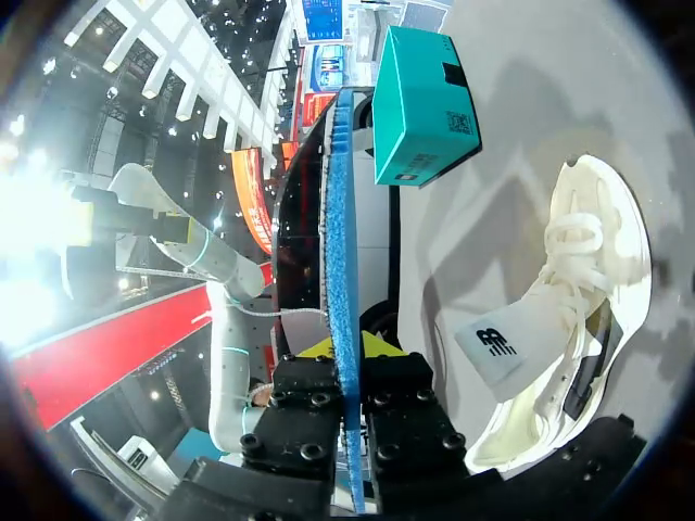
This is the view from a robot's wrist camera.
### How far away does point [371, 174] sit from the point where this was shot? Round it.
257 cm

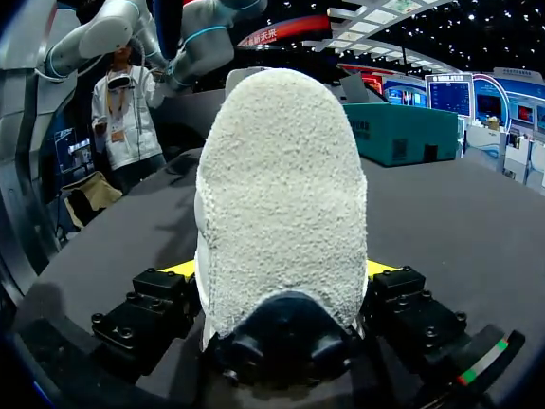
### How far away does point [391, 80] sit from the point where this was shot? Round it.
490 cm

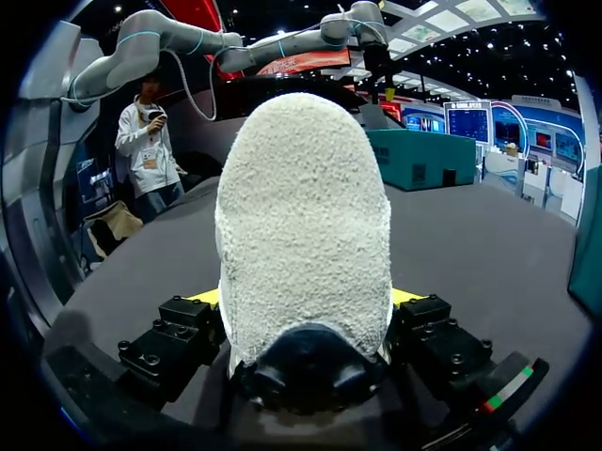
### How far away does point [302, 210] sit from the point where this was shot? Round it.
6 cm

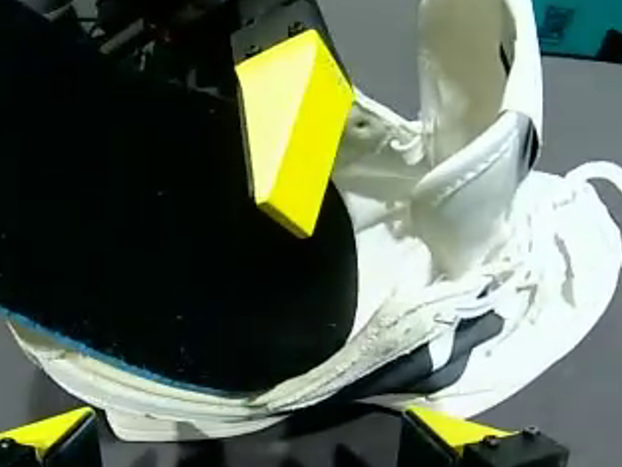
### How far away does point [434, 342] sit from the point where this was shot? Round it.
14 cm

